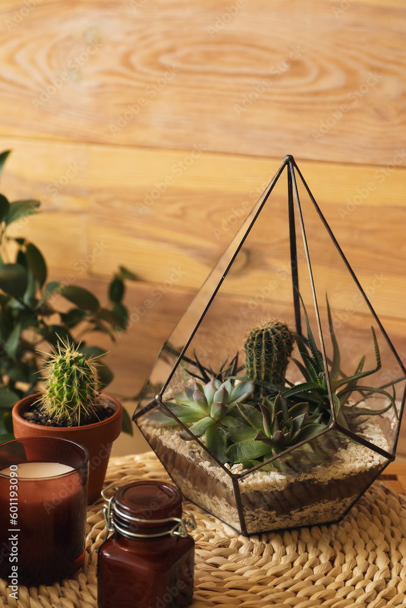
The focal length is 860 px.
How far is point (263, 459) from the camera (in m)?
0.582
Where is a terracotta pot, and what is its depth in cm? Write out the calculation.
Pixel: (80, 435)
Edge pixels: (13, 408), (109, 452)
Span in pixels = sqrt((109 - 13)**2 + (452 - 408)**2) = 106 px
Real span ~ 7.9 cm
Depth = focal length * real span / span in pixels = 860 * 7.9 / 106 = 64.1 cm
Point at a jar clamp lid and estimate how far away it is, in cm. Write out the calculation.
Pixel: (144, 506)
Edge pixels: (104, 505), (193, 516)
Span in pixels = sqrt((193 - 104)**2 + (516 - 505)**2) = 90 px
Real span ~ 5.5 cm
Depth = focal length * real span / span in pixels = 860 * 5.5 / 90 = 52.6 cm
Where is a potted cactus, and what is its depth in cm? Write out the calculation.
Pixel: (73, 410)
Edge pixels: (50, 357), (98, 497)
Span in pixels = sqrt((98 - 50)**2 + (497 - 357)**2) = 148 px
Real span ~ 11.2 cm
Depth = focal length * real span / span in pixels = 860 * 11.2 / 148 = 65.1 cm
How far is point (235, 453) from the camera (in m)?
0.582
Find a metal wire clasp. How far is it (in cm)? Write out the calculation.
Pixel: (115, 526)
Edge pixels: (103, 511), (195, 528)
Span in pixels = sqrt((195 - 103)**2 + (528 - 511)**2) = 94 px
Real span ~ 5.8 cm
Depth = focal length * real span / span in pixels = 860 * 5.8 / 94 = 53.1 cm
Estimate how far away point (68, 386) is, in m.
0.644
